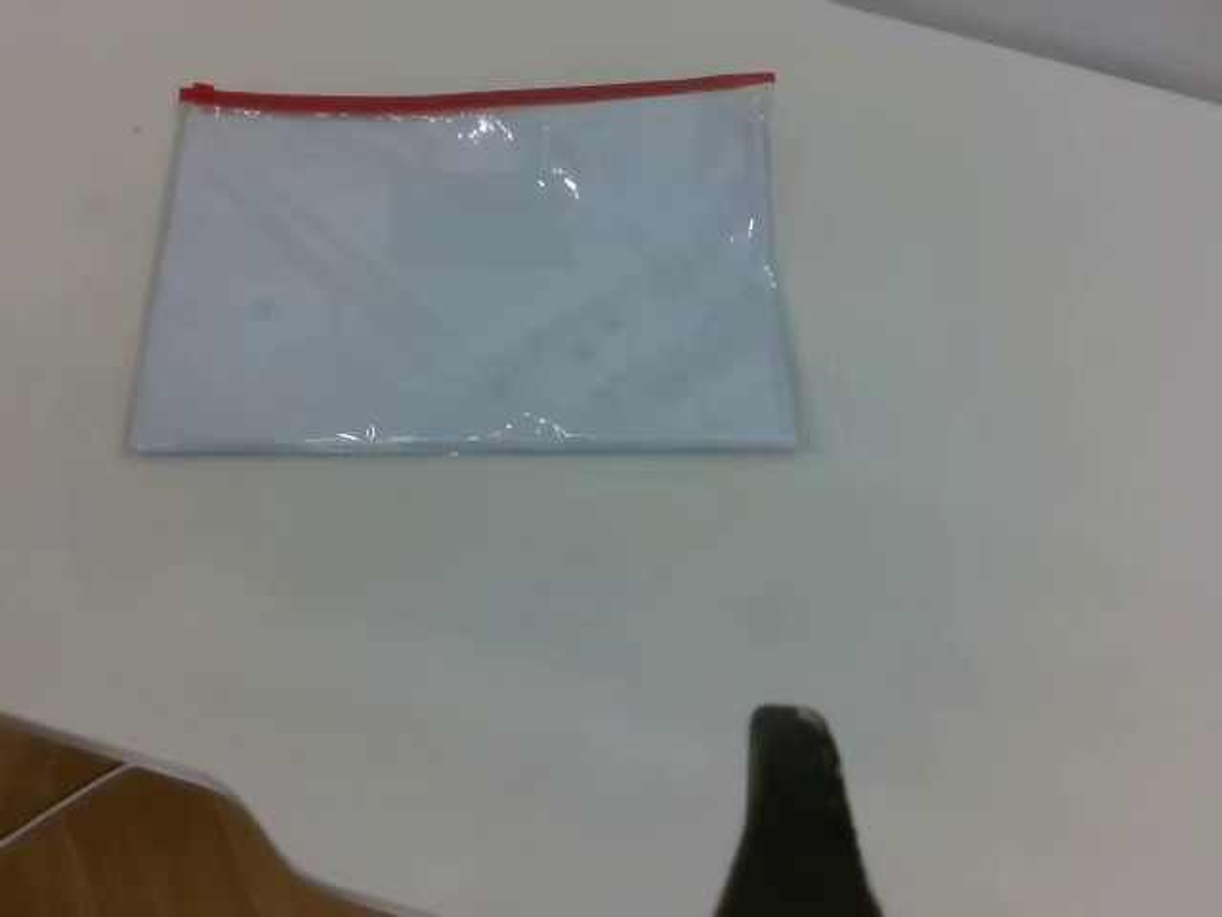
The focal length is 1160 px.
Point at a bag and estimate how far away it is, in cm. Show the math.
Location: (470, 276)
Edge pixels: (152, 274), (776, 261)
Size in pixels = sqrt((776 - 152)**2 + (274 - 261)**2) = 624 px
Real size ~ 32.0 cm
Depth = focal length * real size / size in pixels = 1160 * 32.0 / 624 = 59.5 cm
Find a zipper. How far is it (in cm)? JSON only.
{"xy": [478, 100], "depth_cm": 66.4}
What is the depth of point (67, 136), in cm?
62.8
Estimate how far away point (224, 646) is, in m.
0.49
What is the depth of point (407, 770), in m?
0.47
